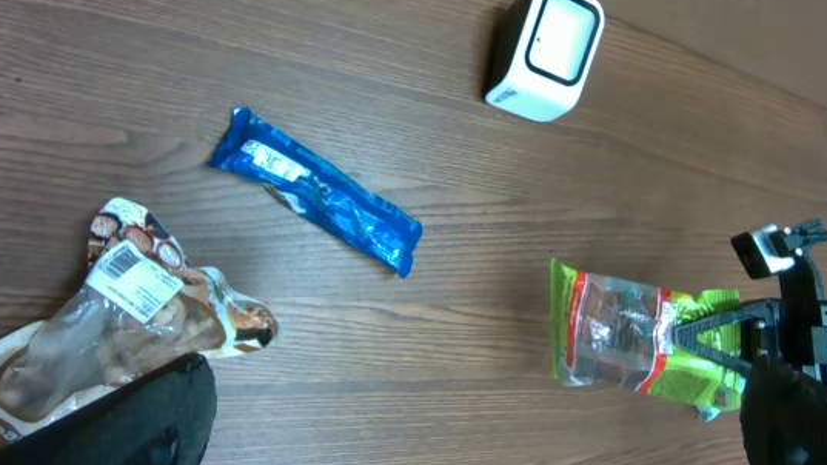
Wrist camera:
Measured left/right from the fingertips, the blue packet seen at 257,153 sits seven inches to the left.
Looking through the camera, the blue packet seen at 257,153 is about sixteen inches away.
